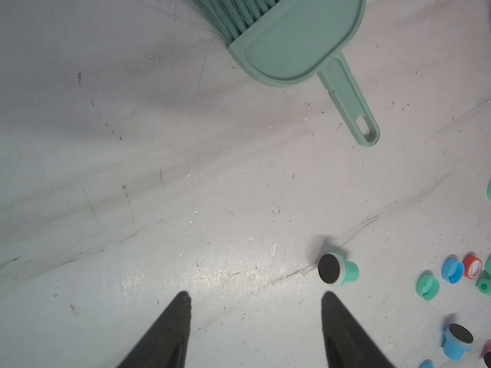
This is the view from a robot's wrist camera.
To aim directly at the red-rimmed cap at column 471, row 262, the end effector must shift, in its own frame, down.
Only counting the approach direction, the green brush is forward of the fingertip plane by 132 mm.
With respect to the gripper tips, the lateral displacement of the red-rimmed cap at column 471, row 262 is 257 mm to the right.
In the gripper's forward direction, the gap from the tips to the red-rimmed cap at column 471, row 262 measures 141 mm.
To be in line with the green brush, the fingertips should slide 19 mm to the right.
